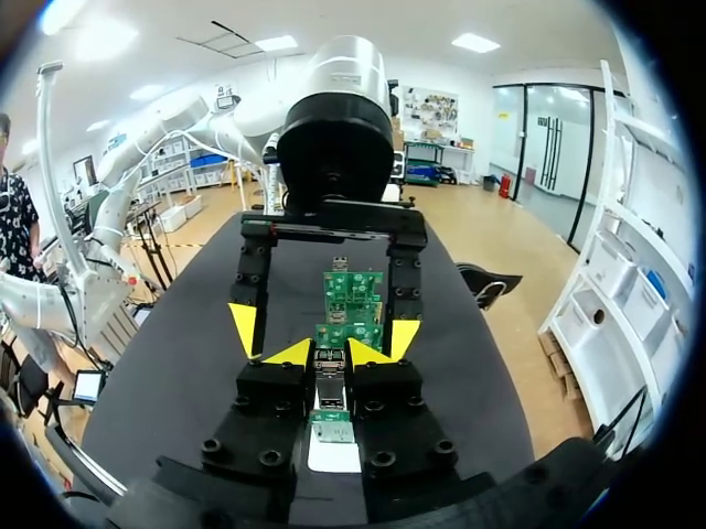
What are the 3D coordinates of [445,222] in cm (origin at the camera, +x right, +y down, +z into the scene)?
(121.5, -40.0, 244.1)

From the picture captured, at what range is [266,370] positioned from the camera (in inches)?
3.03

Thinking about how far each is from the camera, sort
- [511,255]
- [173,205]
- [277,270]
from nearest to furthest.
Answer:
[277,270] → [511,255] → [173,205]

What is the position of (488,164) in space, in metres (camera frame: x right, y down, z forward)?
(3.155, -1.951, 3.888)

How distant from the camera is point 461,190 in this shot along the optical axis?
3.518 metres

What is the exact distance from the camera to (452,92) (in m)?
3.165

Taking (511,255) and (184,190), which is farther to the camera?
(184,190)

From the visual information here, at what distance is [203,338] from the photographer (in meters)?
0.340

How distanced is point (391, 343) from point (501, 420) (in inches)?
10.19

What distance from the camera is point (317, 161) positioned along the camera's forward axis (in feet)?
0.394

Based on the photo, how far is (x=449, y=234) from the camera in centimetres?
220.3

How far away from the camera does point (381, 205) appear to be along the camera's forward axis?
0.528 ft

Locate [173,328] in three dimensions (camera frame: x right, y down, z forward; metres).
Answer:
(-0.315, 0.138, 0.350)

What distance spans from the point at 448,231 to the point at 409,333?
2.392 metres

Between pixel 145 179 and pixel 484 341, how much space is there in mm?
3879

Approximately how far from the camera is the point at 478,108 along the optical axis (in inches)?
128.85

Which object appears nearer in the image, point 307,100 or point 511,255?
point 307,100

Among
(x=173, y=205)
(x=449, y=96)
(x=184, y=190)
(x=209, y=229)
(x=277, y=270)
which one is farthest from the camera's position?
(x=184, y=190)

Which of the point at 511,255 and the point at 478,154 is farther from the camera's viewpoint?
the point at 478,154

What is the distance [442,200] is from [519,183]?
1.843 metres

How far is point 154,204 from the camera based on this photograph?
1166mm

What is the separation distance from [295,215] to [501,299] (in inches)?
68.83

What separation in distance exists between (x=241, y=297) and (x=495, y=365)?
369 millimetres
